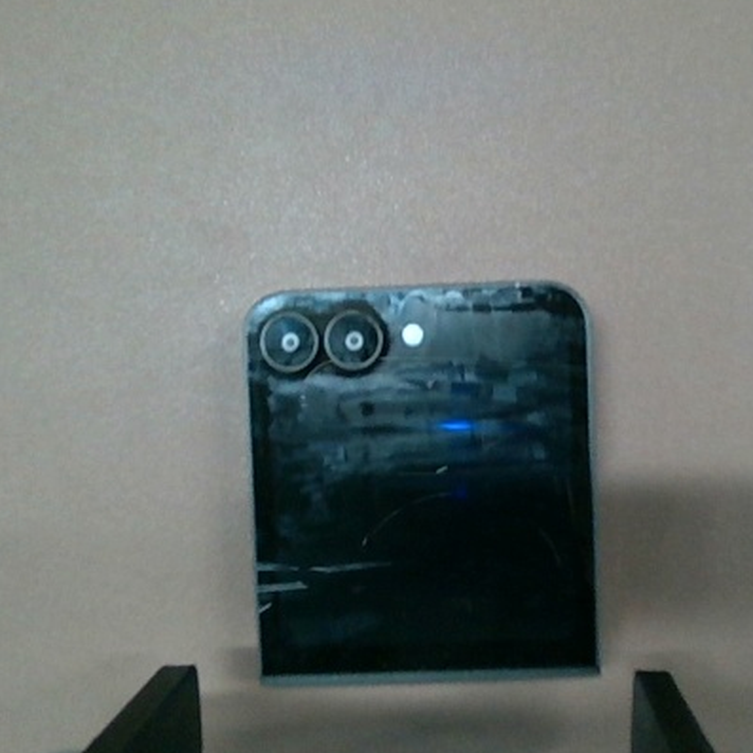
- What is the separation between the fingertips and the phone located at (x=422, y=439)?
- 57 mm.
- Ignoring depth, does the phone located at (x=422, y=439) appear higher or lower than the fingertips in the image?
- Higher.
